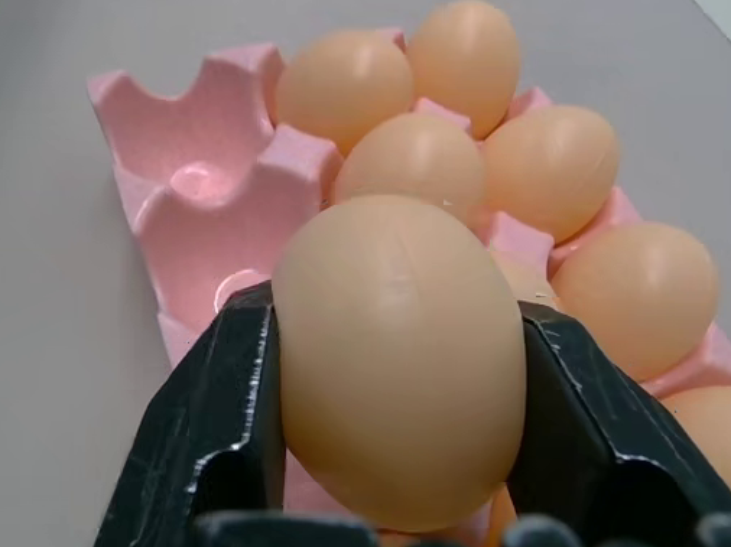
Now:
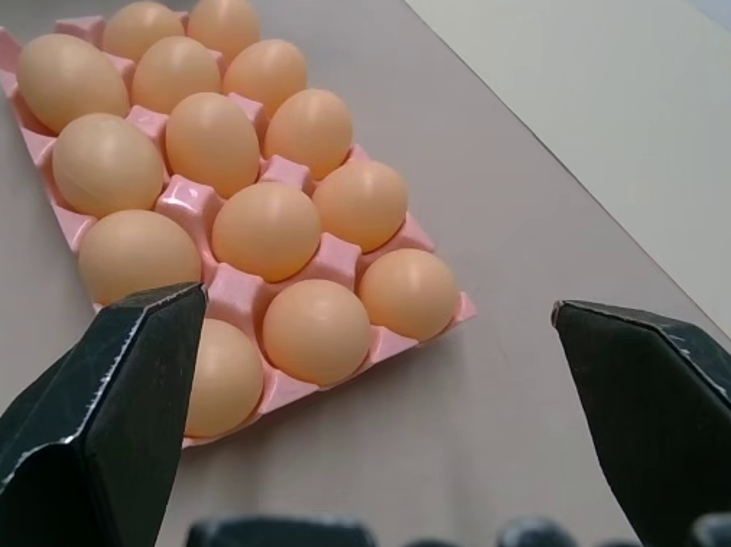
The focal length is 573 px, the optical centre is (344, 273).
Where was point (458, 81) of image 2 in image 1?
out of view
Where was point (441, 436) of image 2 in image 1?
out of view
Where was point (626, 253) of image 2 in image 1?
out of view
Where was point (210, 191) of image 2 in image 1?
hidden
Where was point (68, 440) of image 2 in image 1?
on the gripper
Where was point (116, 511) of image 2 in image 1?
on the gripper
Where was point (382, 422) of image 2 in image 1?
out of view
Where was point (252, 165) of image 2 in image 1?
hidden
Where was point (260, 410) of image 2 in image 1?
out of view
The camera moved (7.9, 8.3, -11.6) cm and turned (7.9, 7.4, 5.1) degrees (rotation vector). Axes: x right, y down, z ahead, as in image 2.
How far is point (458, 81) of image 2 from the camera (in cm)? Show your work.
Same point in image 1: out of view, so can't triangulate
Estimated depth ≈ 40.8 cm
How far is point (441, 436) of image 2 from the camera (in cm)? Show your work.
Same point in image 1: out of view, so can't triangulate
Estimated depth ≈ 22.4 cm
